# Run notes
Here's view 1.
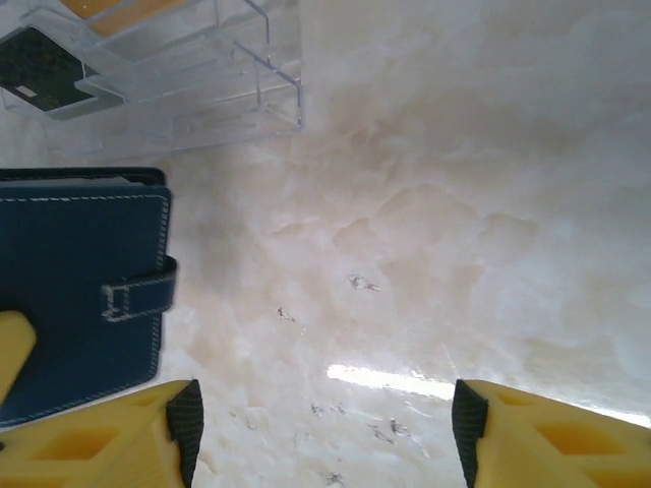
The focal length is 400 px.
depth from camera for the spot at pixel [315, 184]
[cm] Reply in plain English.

The distance between the lens and the spot at pixel [315, 184] is 19.8 cm.

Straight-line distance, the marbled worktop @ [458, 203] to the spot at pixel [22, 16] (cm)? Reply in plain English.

The straight-line distance between the marbled worktop @ [458, 203] and the spot at pixel [22, 16] is 21.8 cm.

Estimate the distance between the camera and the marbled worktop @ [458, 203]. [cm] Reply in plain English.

The scene depth at the marbled worktop @ [458, 203] is 16.3 cm.

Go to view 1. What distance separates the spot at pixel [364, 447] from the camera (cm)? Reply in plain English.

The spot at pixel [364, 447] sits 20.2 cm from the camera.

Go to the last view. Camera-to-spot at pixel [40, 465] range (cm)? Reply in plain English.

The spot at pixel [40, 465] appears at a camera distance of 5.8 cm.

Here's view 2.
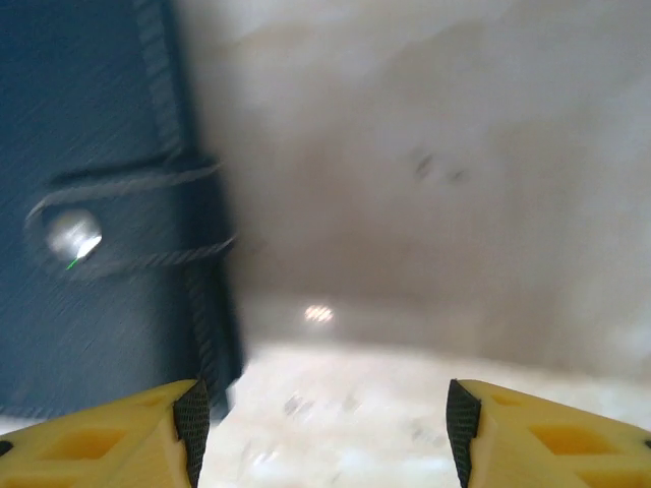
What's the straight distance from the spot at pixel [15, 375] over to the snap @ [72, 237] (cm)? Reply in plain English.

Going straight from the spot at pixel [15, 375] to the snap @ [72, 237] covers 4.3 cm.

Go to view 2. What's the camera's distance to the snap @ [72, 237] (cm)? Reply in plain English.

The distance from the camera to the snap @ [72, 237] comes out to 8.4 cm.

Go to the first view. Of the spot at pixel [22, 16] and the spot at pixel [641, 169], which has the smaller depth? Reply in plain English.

Comparing the spot at pixel [22, 16] and the spot at pixel [641, 169], the smaller distance from the camera belongs to the spot at pixel [641, 169].

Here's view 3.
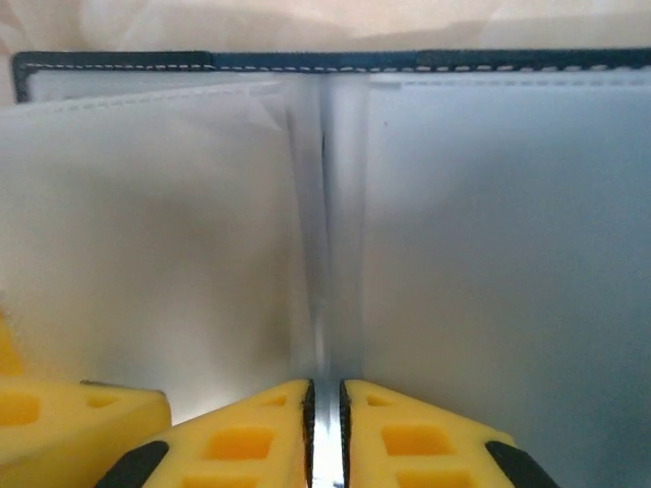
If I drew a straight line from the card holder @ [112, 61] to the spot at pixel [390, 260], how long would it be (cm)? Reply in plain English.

Measured point to point, the card holder @ [112, 61] and the spot at pixel [390, 260] are 7.6 cm apart.

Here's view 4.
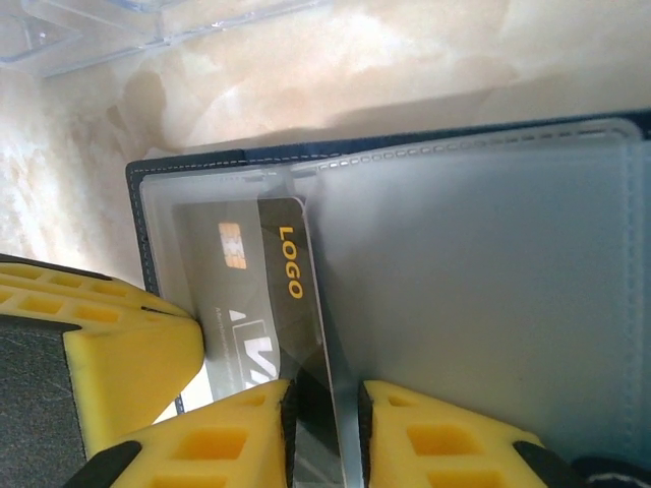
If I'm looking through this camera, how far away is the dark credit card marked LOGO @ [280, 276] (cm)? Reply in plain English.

Along the camera's viewing axis, the dark credit card marked LOGO @ [280, 276] is 9.4 cm out.

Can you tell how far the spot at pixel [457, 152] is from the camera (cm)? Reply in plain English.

The spot at pixel [457, 152] sits 6.8 cm from the camera.

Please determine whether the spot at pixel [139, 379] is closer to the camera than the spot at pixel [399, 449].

No.

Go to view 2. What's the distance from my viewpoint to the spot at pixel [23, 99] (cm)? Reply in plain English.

The camera sees the spot at pixel [23, 99] at a depth of 7.9 cm.

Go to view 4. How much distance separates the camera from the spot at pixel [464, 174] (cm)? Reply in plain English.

The distance from the camera to the spot at pixel [464, 174] is 6.8 cm.

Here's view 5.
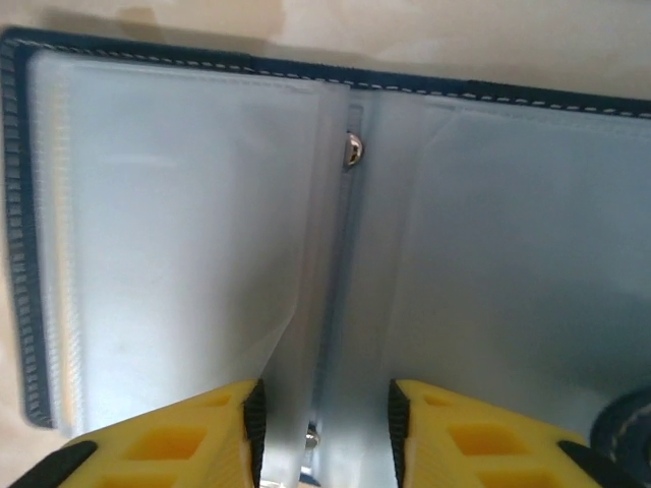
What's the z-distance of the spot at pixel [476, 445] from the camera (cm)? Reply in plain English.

From where the picture was taken, the spot at pixel [476, 445] is about 7.2 cm away.

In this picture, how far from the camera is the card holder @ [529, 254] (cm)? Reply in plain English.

The distance between the lens and the card holder @ [529, 254] is 8.1 cm.

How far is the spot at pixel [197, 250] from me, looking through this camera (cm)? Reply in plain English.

The spot at pixel [197, 250] appears at a camera distance of 9.1 cm.

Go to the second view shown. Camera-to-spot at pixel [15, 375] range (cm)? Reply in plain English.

The spot at pixel [15, 375] sits 9.8 cm from the camera.

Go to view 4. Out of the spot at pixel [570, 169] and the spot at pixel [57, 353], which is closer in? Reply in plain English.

Of the spot at pixel [570, 169] and the spot at pixel [57, 353], the lower depth value goes to the spot at pixel [570, 169].

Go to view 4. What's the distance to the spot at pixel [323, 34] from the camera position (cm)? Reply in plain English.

The range from the camera to the spot at pixel [323, 34] is 8.1 cm.

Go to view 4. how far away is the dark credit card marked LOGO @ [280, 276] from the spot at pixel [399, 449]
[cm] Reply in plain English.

Between the spot at pixel [399, 449] and the dark credit card marked LOGO @ [280, 276], the distance is 4.6 cm.

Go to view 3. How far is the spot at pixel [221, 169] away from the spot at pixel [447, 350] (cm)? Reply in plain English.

As the crow flies, the spot at pixel [221, 169] to the spot at pixel [447, 350] is 5.9 cm.

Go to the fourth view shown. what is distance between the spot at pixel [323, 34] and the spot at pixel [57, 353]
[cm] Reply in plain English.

Measured point to point, the spot at pixel [323, 34] and the spot at pixel [57, 353] are 8.6 cm apart.

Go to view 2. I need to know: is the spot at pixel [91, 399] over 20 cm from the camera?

No.

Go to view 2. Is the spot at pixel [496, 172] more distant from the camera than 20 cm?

No.

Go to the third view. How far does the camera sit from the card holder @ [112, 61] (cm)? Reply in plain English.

The scene depth at the card holder @ [112, 61] is 8.9 cm.

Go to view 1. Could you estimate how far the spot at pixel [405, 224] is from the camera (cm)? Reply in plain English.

Seen from the camera, the spot at pixel [405, 224] lies at a depth of 17.6 cm.

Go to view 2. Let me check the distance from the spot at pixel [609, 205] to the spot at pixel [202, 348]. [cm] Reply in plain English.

distance from the spot at pixel [609, 205] to the spot at pixel [202, 348] is roughly 10.0 cm

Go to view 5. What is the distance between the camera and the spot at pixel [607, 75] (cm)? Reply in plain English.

The picture puts the spot at pixel [607, 75] at a depth of 7.6 cm.

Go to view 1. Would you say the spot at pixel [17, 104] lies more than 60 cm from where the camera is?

No.

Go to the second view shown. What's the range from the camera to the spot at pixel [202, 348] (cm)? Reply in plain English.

Relative to the camera, the spot at pixel [202, 348] sits at a depth of 9.5 cm.

